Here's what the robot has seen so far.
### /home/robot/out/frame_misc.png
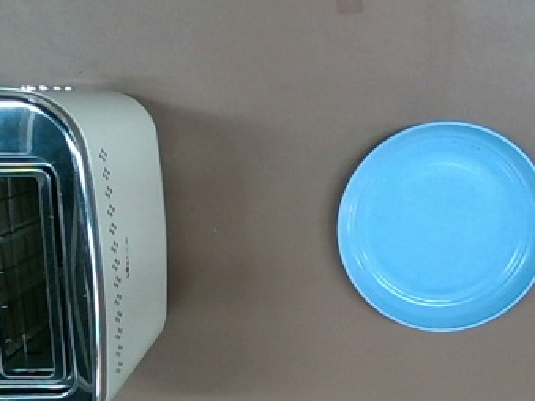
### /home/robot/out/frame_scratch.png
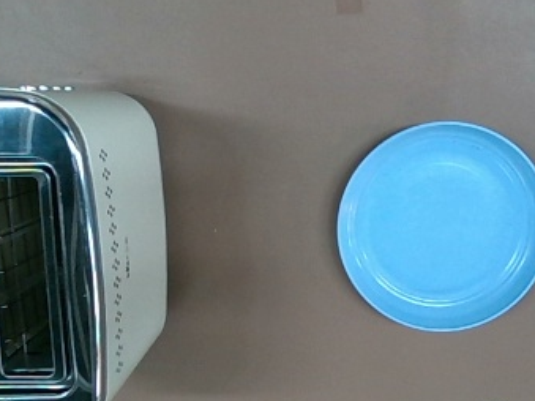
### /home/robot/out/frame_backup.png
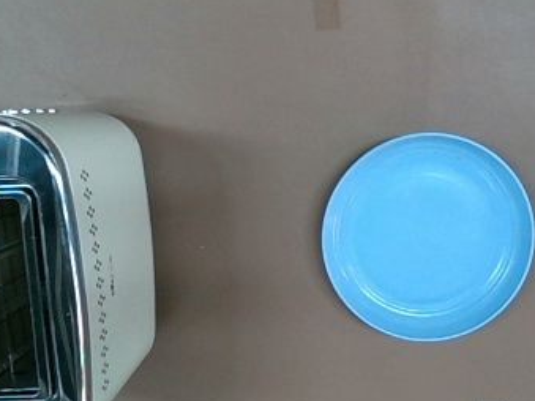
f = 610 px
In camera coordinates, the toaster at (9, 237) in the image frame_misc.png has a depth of 0.44m.
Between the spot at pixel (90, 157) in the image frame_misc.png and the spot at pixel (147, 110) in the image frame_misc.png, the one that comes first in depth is the spot at pixel (90, 157) in the image frame_misc.png.
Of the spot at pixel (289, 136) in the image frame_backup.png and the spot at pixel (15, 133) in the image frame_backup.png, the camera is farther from the spot at pixel (289, 136) in the image frame_backup.png.
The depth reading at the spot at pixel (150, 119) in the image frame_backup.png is 0.59m.
